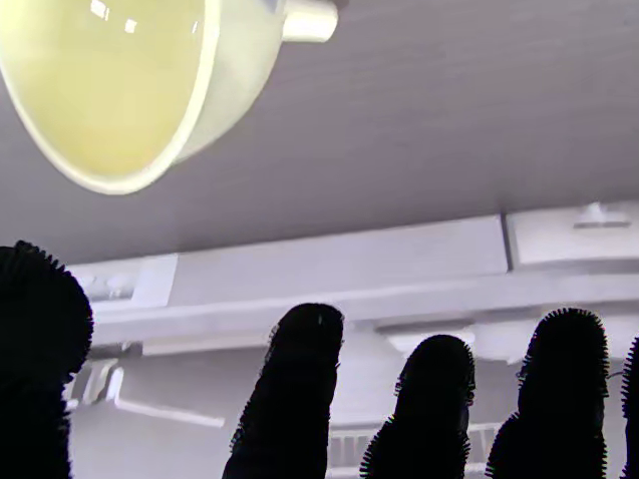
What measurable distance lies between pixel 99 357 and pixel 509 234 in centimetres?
38.9

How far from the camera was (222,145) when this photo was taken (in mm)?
374

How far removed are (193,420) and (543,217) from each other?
0.35 metres

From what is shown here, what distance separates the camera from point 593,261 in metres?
0.43

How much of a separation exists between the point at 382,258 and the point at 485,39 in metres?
0.25

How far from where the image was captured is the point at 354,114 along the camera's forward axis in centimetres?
33.6

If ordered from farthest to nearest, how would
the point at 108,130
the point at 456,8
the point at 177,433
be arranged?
the point at 177,433 → the point at 456,8 → the point at 108,130

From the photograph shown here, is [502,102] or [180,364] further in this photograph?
[180,364]

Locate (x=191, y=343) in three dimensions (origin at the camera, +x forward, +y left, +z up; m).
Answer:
(0.507, 0.115, -0.094)

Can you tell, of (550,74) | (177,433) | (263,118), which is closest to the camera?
(550,74)

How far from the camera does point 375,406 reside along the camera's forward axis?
0.43 meters

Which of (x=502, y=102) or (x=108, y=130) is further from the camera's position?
(x=502, y=102)

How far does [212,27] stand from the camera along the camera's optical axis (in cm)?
13.8

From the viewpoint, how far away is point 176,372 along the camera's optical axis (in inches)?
19.55

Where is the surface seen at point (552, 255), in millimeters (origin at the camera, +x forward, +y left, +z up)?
(445, -196, -13)

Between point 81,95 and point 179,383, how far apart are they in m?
0.34

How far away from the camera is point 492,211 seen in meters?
0.48

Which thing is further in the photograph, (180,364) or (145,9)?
(180,364)

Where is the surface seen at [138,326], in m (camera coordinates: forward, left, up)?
(0.532, 0.168, -0.082)

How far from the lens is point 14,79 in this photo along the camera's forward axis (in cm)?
19.6

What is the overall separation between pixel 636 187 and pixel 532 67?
211 millimetres

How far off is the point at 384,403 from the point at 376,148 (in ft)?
0.65

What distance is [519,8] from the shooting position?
0.816 feet
